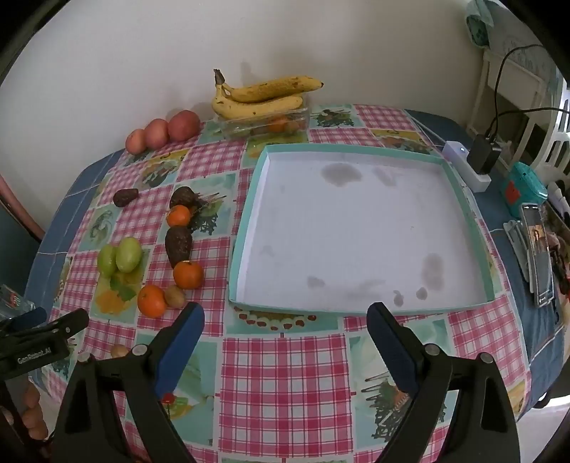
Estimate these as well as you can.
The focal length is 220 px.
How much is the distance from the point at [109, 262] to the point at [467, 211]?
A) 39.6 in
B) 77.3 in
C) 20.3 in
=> C)
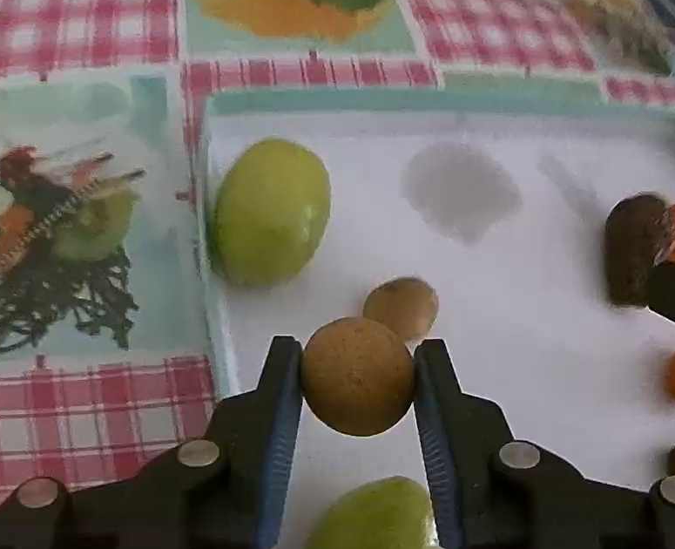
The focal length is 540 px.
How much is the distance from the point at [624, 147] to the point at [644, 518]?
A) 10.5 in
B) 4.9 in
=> A)
